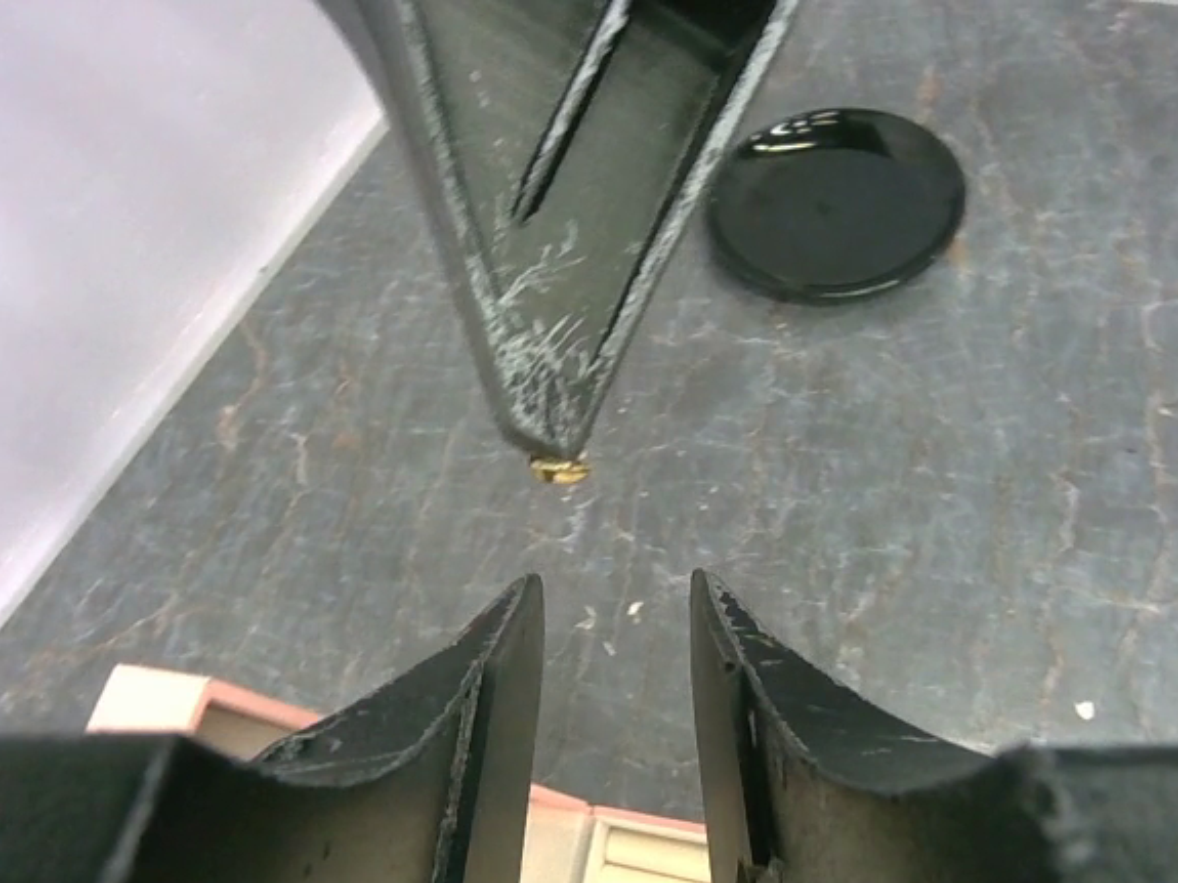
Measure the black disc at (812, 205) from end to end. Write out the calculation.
Physical size ≈ 14.5 cm
Opposite edges: (709, 205), (963, 205)
Size in pixels = 963 - 709 = 254 px
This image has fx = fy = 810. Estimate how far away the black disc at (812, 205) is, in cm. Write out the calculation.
Depth = focal length × physical size / size in pixels = 810 × 14.5 / 254 = 46.2 cm
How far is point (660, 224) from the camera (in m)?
0.129
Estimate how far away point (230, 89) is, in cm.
52.8
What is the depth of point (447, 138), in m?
0.120
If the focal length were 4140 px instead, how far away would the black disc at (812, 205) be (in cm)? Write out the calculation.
Depth = focal length × physical size / size in pixels = 4140 × 14.5 / 254 = 236.3 cm
